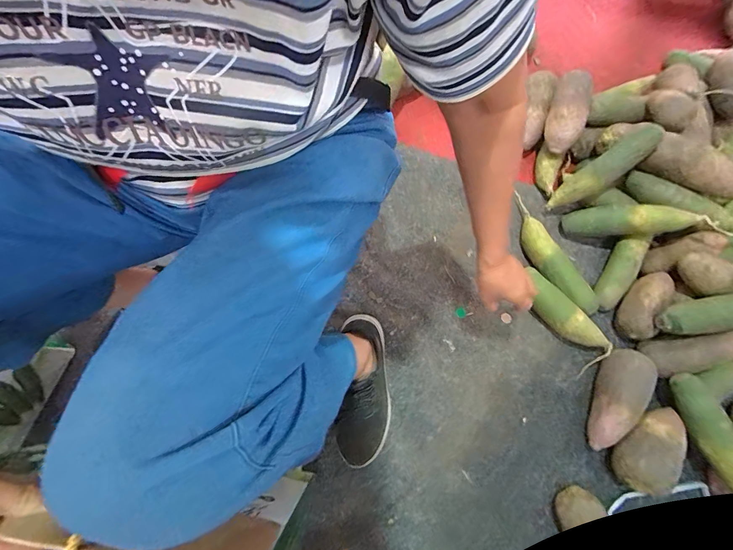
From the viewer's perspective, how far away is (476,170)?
0.346 meters

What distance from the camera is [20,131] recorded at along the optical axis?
21.7 centimetres

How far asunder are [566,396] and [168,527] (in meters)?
0.625

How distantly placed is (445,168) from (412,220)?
14.8 cm

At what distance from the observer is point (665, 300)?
590 millimetres

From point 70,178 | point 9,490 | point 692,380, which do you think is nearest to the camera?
point 9,490

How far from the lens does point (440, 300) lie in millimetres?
652

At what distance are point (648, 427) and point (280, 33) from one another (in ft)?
2.377

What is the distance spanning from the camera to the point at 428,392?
1.967ft

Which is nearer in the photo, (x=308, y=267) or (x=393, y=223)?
(x=308, y=267)

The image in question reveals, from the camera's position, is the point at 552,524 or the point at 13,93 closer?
the point at 13,93

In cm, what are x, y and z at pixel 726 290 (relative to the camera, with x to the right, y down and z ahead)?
(58.7, 2.6, 54.4)

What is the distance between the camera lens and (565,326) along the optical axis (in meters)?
0.598

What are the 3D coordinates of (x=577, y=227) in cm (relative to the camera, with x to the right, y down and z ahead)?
(42.7, -9.6, 67.4)

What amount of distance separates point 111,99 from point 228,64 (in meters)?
0.078

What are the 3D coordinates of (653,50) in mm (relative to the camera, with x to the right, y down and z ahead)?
(704, -551, 817)

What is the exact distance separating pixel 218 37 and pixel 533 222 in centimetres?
62.3

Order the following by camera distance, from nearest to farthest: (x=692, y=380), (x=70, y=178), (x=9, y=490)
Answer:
(x=9, y=490)
(x=70, y=178)
(x=692, y=380)

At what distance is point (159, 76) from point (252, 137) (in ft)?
0.190

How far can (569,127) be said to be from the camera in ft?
2.121

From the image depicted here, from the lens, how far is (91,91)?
195 millimetres

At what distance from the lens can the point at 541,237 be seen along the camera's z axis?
0.642m

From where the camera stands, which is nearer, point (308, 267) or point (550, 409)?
point (308, 267)
